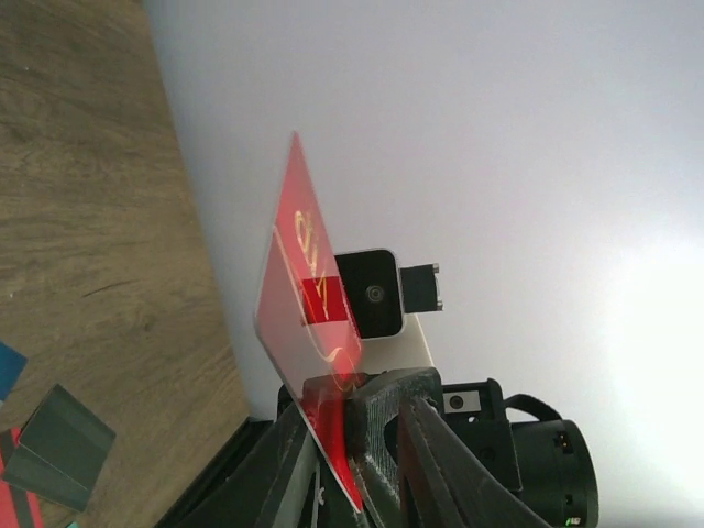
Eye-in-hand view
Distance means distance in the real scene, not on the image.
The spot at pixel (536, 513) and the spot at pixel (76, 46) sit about 588 mm from each other.
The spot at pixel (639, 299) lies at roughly 595 mm from the camera.
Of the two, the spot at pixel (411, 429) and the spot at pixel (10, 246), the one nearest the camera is the spot at pixel (411, 429).
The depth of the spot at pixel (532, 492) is 222 mm.
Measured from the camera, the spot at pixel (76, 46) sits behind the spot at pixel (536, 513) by 236 mm.
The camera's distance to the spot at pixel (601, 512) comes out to 652 mm.
